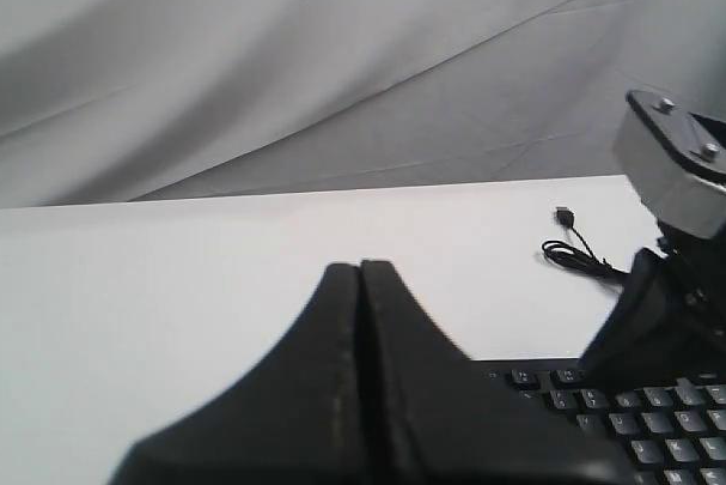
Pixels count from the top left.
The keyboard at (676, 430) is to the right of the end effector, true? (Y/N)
Y
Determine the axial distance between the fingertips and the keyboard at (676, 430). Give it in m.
0.091 metres
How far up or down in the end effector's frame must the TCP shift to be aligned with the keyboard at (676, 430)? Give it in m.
0.114 metres down
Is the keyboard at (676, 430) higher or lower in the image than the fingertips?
lower
